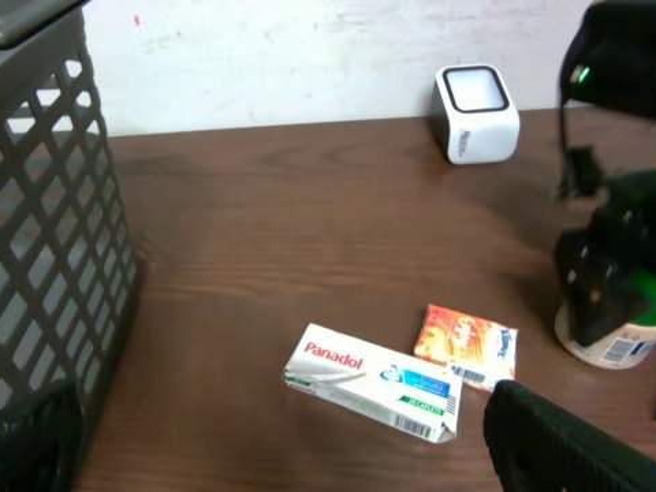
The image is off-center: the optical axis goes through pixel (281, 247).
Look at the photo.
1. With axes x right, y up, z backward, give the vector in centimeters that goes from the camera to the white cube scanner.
(23.3, 15.9, -53.5)
